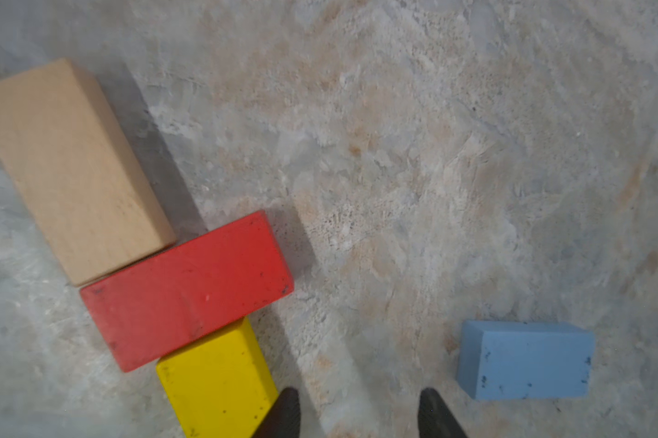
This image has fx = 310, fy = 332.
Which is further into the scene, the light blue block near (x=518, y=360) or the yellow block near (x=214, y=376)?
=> The light blue block.
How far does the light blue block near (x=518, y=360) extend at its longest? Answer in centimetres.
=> 6.4 cm.
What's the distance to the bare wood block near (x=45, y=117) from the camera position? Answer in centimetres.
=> 9.2 cm.
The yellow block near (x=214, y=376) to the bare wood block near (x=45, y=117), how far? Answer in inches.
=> 3.6 in.
